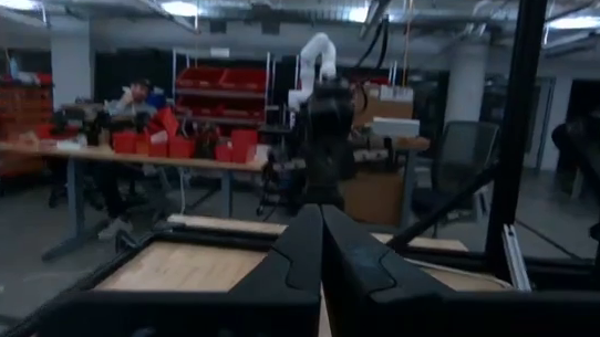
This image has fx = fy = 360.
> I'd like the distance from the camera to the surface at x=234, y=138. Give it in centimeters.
It's about 228.7 cm away.
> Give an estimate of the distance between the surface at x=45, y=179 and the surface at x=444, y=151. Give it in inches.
My estimate is 176.5 in.
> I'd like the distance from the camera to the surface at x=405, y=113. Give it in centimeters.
It's roughly 253.4 cm from the lens.
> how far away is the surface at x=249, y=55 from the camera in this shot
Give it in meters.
Depth: 4.882 m.
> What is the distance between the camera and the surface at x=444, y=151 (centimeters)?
293.4 cm.
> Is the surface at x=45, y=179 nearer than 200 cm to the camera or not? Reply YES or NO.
NO.
